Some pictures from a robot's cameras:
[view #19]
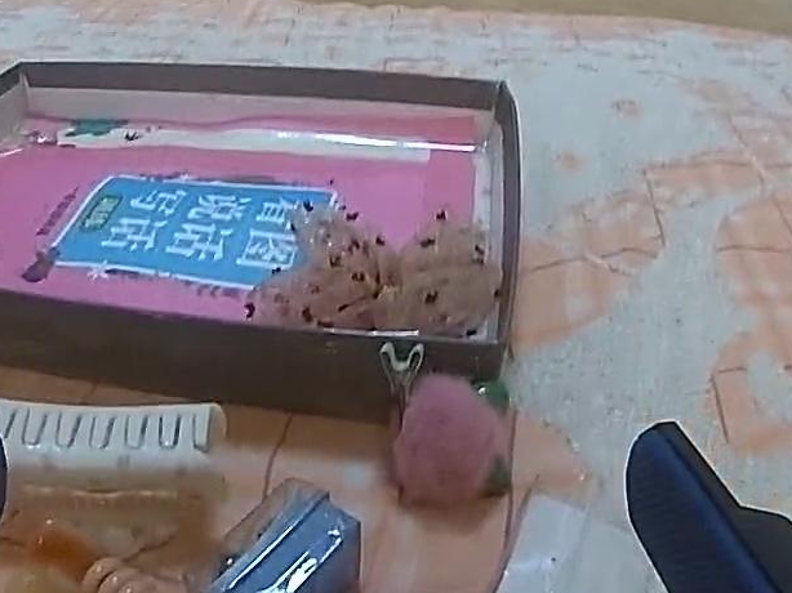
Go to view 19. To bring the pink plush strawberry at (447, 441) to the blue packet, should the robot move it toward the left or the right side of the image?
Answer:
Left.
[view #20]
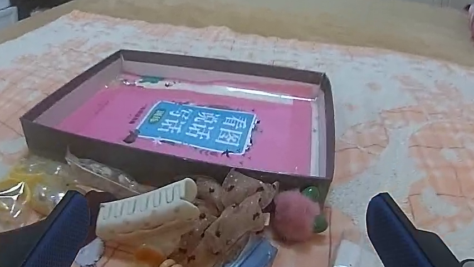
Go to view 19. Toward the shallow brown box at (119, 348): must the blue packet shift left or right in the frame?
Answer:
Left.
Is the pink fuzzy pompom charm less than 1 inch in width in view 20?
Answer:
No.
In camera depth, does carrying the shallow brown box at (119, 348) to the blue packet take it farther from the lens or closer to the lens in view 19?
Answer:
Closer.
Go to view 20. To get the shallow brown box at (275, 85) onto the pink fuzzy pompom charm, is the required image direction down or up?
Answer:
Down.
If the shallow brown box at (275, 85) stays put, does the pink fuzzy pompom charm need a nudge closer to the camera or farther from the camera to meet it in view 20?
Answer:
Farther.
